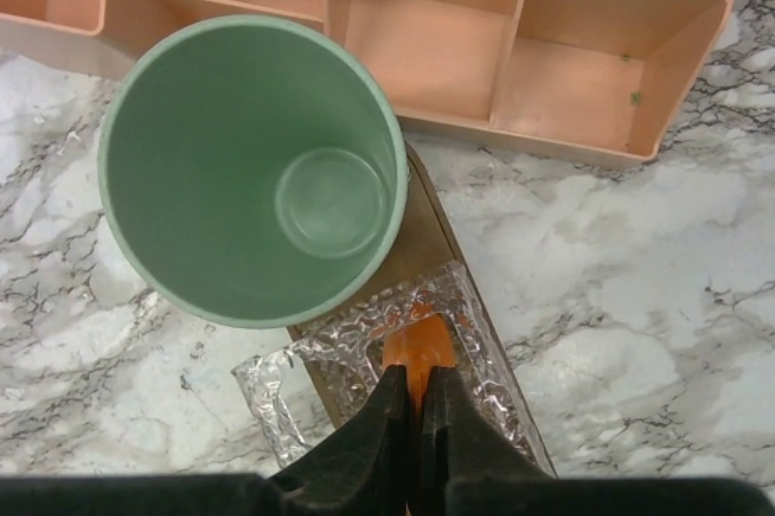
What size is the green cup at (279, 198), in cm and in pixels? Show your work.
Real size ≈ 8.6 cm
Edges: (141, 60), (363, 282)
Apparent size = √((363 - 141)² + (282 - 60)²) = 314 px
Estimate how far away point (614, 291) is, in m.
0.319
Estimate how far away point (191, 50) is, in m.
0.153
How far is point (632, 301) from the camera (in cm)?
32.0
